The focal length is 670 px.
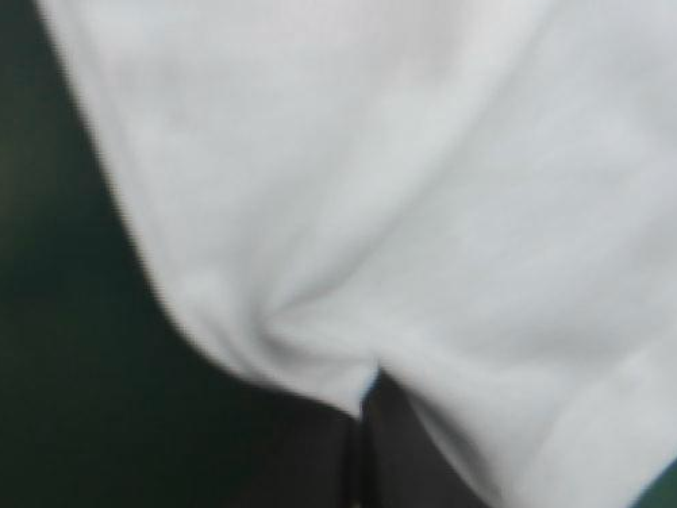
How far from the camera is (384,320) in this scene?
111 mm

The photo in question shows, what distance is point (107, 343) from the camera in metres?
0.112

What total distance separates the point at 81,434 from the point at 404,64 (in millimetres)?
84

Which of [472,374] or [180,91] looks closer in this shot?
[180,91]

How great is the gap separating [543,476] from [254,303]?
0.068m

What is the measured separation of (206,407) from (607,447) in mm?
77

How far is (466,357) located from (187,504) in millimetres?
59

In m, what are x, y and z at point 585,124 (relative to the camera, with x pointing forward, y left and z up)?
(0.106, -0.039, 0.021)

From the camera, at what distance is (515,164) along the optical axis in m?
0.107

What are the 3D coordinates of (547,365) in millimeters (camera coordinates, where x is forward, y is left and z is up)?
(121, -38, -20)

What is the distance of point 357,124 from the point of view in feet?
0.326

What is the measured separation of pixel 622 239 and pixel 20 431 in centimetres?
10.9

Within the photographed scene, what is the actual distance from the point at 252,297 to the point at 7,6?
0.052m

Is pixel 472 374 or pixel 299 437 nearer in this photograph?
pixel 299 437

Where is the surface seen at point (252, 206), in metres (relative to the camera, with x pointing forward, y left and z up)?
(0.100, 0.013, 0.007)

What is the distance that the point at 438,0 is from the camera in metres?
0.095

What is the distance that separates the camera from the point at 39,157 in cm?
9.9

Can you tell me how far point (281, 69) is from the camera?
9.5cm

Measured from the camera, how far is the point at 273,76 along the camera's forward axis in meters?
0.095

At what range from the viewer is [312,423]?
0.319ft

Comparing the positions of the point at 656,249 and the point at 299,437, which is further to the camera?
the point at 656,249
